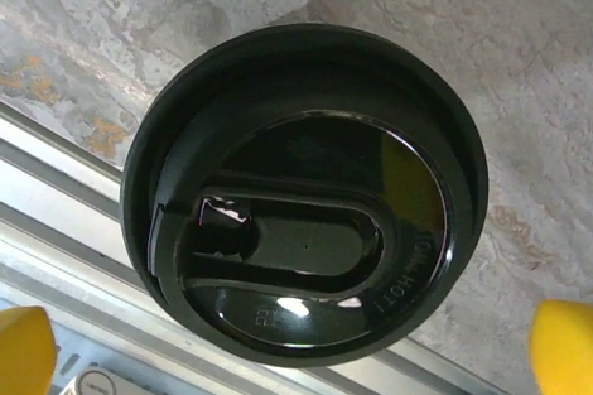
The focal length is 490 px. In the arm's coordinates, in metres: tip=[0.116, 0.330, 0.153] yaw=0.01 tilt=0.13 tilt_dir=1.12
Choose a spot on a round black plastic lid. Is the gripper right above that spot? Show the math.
Round black plastic lid: at (304, 191)
Going straight down, the gripper lands at: (287, 271)
Offset right in the picture ≈ 0.004 m
Offset up in the picture ≈ 0.020 m
Picture right, in the arm's axes = (cos(yaw), sin(yaw)) = (cos(0.01), sin(0.01)) = (1.000, 0.010)
Picture up, in the arm's axes = (-sin(yaw), cos(yaw)) = (-0.010, 1.000)
Move = offset right · picture right + offset up · picture up = 0.004 · (1.000, 0.010) + 0.020 · (-0.010, 1.000) = (0.004, 0.020) m
Goal = tip + move = (0.116, 0.330) + (0.004, 0.020) = (0.120, 0.350) m
Distance to move = √(0.004² + 0.020²) = 0.02040 m
Lined up (within 0.02 m)? 0.02040 ≥ 0.02, so no
